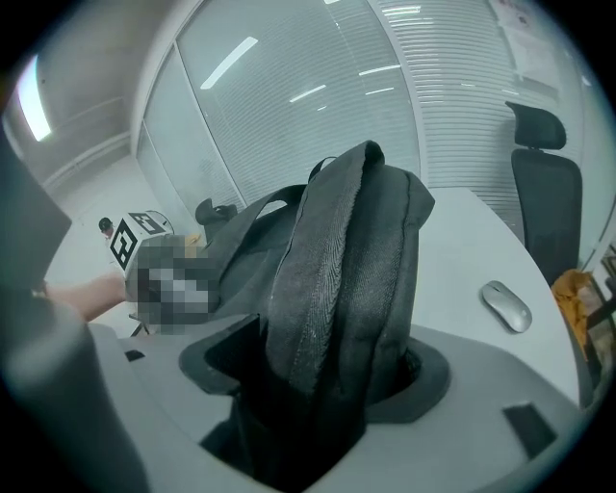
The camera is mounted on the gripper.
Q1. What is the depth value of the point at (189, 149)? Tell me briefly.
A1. 31.8 inches, roughly.

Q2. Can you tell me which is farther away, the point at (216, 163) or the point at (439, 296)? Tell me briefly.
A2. The point at (216, 163), I'd say.

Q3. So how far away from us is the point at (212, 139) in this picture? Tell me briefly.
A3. Around 27.6 inches.

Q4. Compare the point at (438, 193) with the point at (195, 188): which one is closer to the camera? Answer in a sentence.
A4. The point at (438, 193) is closer to the camera.

